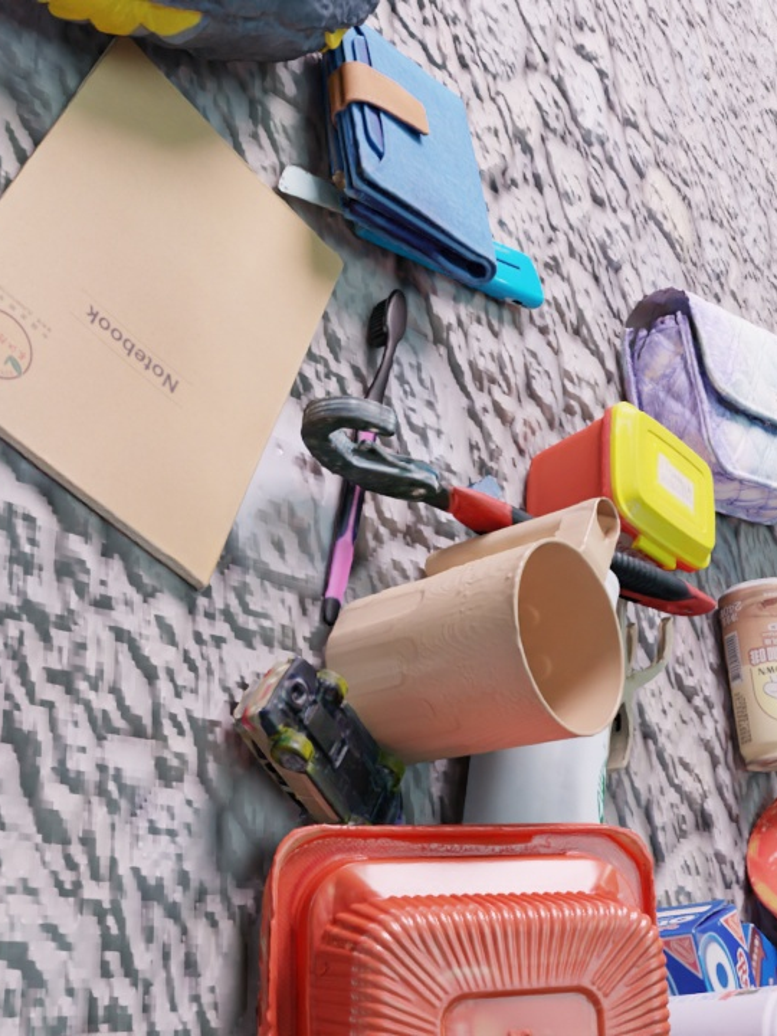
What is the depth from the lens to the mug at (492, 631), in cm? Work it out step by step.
Opposite edges: (322, 655), (624, 654)
Physical size across the line of sight ≈ 13.3 cm
Size in the image = √((624 − 322)² + (655 − 654)²) = 302 px
Focal length ≈ 1320 px
Depth = focal length × physical size / size in the image = 1320 × 13.3 / 302 = 58.1 cm
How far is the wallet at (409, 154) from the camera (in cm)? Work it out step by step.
Opposite edges: (352, 28), (489, 280)
Physical size across the line of sight ≈ 15.1 cm
Size in the image = √((489 − 352)² + (280 − 28)²) = 287 px
Depth = focal length × physical size / size in the image = 1320 × 15.1 / 287 = 69.4 cm
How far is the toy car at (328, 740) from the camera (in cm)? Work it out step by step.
Opposite edges: (277, 662), (394, 824)
Physical size across the line of sight ≈ 8.1 cm
Size in the image = √((394 − 277)² + (824 − 662)²) = 200 px
Depth = focal length × physical size / size in the image = 1320 × 8.1 / 200 = 53.5 cm
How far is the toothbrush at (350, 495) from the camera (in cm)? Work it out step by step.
Opposite edges: (394, 289), (320, 619)
Physical size across the line of sight ≈ 16.1 cm
Size in the image = √((394 − 320)² + (619 − 289)²) = 338 px
Depth = focal length × physical size / size in the image = 1320 × 16.1 / 338 = 62.9 cm
